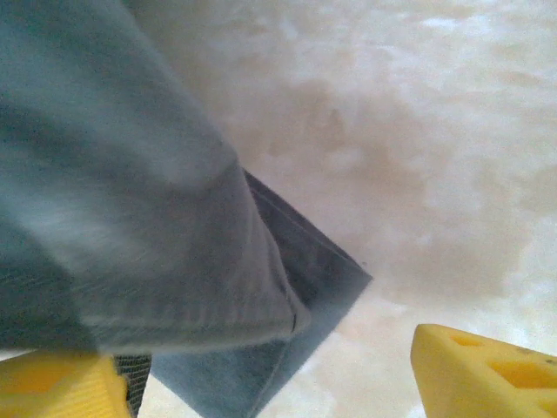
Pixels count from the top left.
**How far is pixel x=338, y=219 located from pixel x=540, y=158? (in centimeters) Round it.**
about 11 cm

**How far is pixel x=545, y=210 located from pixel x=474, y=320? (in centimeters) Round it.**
about 7 cm

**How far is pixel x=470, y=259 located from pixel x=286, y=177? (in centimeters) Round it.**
about 10 cm

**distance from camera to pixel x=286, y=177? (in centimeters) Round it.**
about 17 cm

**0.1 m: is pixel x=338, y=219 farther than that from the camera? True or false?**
true

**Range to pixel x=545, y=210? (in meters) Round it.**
about 0.17 m

